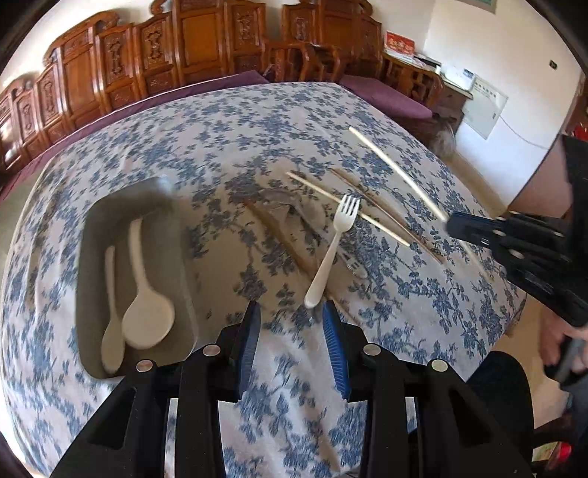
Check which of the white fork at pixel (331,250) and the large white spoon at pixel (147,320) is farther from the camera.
The white fork.
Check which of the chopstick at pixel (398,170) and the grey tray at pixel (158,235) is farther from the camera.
The chopstick.
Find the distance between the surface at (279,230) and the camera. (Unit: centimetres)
26.1 centimetres.
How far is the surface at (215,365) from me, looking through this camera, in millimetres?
71 millimetres.
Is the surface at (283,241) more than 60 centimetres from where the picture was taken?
No.
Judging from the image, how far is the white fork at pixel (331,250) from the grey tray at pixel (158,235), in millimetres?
205 millimetres.
